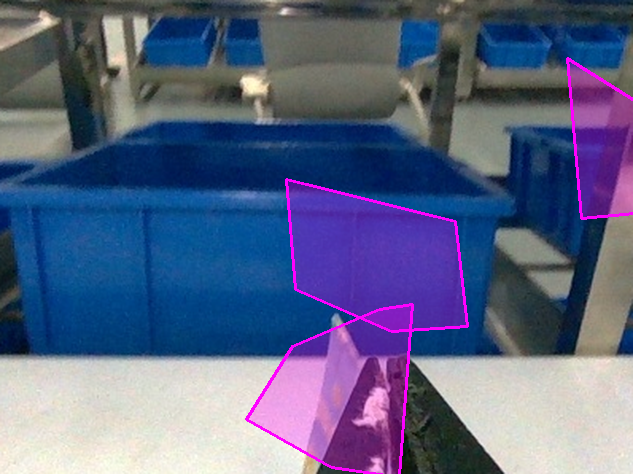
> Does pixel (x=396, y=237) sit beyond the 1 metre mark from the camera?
Nope.
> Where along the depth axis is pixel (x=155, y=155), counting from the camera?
0.895 metres.
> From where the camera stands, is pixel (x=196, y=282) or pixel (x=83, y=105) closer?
Pixel (x=196, y=282).
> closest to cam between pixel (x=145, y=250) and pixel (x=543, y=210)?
Pixel (x=145, y=250).
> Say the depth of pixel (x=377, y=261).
0.586 metres.
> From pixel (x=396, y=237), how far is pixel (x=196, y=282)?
0.187 metres.
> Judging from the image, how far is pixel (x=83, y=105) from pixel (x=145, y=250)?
0.690 metres.
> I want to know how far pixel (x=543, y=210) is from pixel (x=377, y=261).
0.567 metres.
